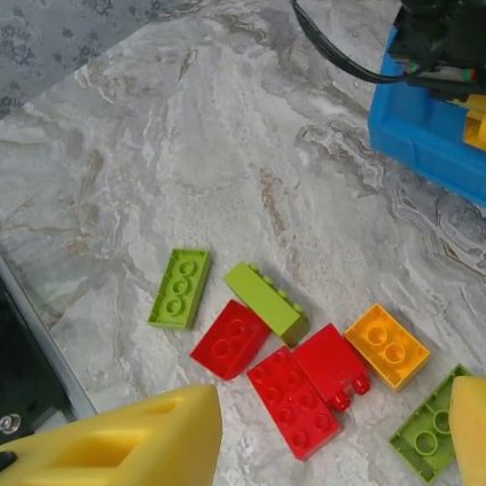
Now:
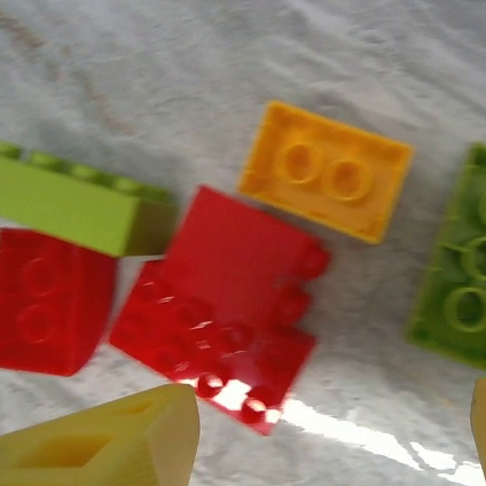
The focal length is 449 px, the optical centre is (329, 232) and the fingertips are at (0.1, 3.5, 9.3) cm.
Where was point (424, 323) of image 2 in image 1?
[401, 439]
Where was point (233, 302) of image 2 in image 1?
[316, 381]
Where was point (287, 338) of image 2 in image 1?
[331, 415]
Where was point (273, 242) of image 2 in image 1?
[350, 363]
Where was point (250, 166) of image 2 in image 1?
[353, 326]
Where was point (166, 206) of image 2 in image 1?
[305, 325]
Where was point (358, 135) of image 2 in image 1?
[408, 337]
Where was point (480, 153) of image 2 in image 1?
[463, 372]
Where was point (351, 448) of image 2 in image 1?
out of view
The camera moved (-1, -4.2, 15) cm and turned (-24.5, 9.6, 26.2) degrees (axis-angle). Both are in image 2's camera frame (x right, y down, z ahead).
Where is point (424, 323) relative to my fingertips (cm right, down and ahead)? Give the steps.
In image 1: (401, 439)
Lens distortion: small
Corrected for the turn = (401, 439) rotated by (24.5, -9.6, -26.2) degrees = (358, 207)
Parallax in y = 207 − 323 = -116 px
Pixels from centre = 207 − 232 = -25 px
Depth = (focal length × move down − pixels from centre × move ahead) ÷ parallax = (449 × (-4.2) − (-25) × 15) ÷ (-116) = (-1885.8 − (-375)) ÷ (-116) = -1510.8 ÷ (-116) = 13.0 cm
Right of the camera = (x − centre x) × depth ÷ focal length = (424 − 329) × 13.0 ÷ 449 = 2.8 cm
Down from the camera = (y − centre y) × depth ÷ focal length = (323 − 232) × 13.0 ÷ 449 = 2.6 cm
Offset = (right, down, depth) − fingertips = (2.8, 2.6, 13.0) − (0.1, 3.5, 9.3) = (2.7, -0.9, 3.7) cm
Between the fingers? no
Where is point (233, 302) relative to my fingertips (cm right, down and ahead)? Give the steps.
In image 1: (316, 381)
Lens distortion: small
Corrected for the turn = (316, 381) rotated by (24.5, -9.6, -26.2) degrees = (266, 198)
Parallax in y = 198 − 302 = -104 px
Pixels from centre = 198 − 232 = -34 px
Depth = (focal length × move down − pixels from centre × move ahead) ÷ parallax = (449 × (-4.2) − (-34) × 15) ÷ (-104) = (-1885.8 − (-510)) ÷ (-104) = -1375.8 ÷ (-104) = 13.2 cm
Right of the camera = (x − centre x) × depth ÷ focal length = (233 − 329) × 13.2 ÷ 449 = -2.8 cm
Down from the camera = (y − centre y) × depth ÷ focal length = (302 − 232) × 13.2 ÷ 449 = 2.1 cm
Offset = (right, down, depth) − fingertips = (-2.8, 2.1, 13.2) − (0.1, 3.5, 9.3) = (-2.9, -1.4, 3.9) cm
Between the fingers? no
